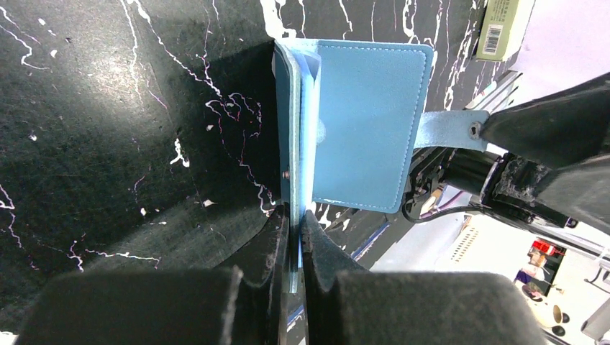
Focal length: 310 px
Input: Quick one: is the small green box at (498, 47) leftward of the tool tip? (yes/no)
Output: No.
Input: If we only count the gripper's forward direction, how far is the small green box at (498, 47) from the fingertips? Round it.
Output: Approximately 26 cm.
